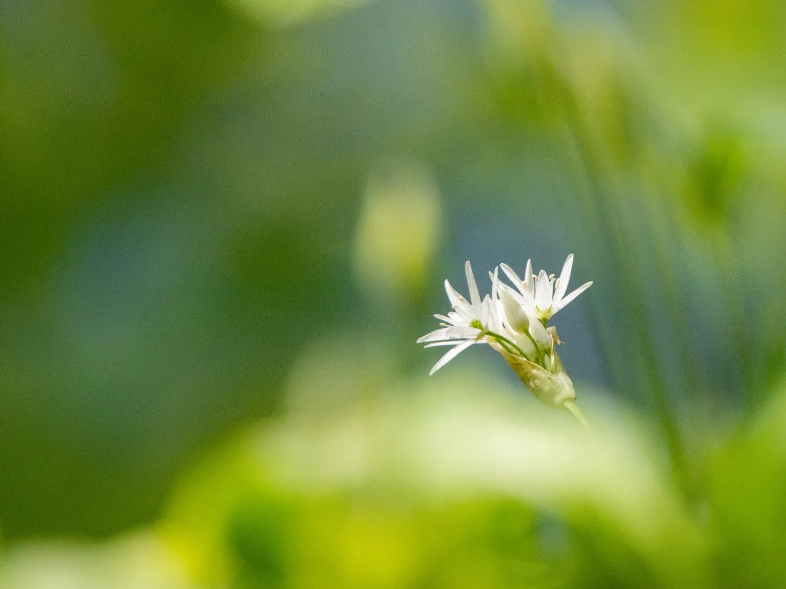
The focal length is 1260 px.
the dried sheath at flower base - width (millimetres): 7
approx. length of the white flower cluster (millimetres): 29
3D dist the dried sheath at flower base located at x=542, y=379 to the white flower cluster located at x=506, y=315 (millimetres): 13
